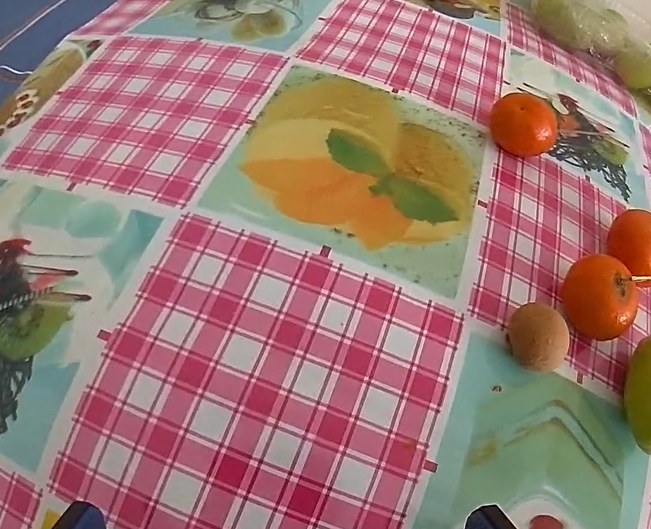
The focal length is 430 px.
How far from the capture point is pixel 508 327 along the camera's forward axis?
6.24 inches

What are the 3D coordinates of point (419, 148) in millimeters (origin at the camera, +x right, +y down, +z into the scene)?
(48, -60, 213)

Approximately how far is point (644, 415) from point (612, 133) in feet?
0.715

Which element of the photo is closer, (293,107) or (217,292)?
(217,292)

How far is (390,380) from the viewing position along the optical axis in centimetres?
15.1

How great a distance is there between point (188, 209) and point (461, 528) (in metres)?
0.166

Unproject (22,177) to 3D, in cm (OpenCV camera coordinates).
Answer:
(-15.2, -5.6, 18.3)

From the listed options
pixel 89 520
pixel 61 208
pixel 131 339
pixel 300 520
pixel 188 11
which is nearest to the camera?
pixel 89 520

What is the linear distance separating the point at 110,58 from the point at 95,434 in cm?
23.2

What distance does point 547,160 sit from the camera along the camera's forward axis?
0.228 m

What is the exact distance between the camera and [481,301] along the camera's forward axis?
0.173 meters

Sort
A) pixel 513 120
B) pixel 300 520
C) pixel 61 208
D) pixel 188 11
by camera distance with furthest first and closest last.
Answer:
pixel 188 11
pixel 513 120
pixel 61 208
pixel 300 520

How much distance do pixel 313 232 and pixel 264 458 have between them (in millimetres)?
91

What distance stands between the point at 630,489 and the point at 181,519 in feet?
0.628

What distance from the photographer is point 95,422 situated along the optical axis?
0.423 ft

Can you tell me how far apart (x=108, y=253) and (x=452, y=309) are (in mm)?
142

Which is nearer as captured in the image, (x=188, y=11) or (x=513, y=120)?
(x=513, y=120)

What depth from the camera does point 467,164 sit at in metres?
0.213

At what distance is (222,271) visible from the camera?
0.165 meters

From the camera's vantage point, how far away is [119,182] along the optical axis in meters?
0.182

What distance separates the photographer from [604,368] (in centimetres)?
16.8

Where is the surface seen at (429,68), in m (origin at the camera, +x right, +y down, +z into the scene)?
(0.067, -0.129, 0.254)

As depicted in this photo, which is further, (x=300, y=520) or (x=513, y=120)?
(x=513, y=120)
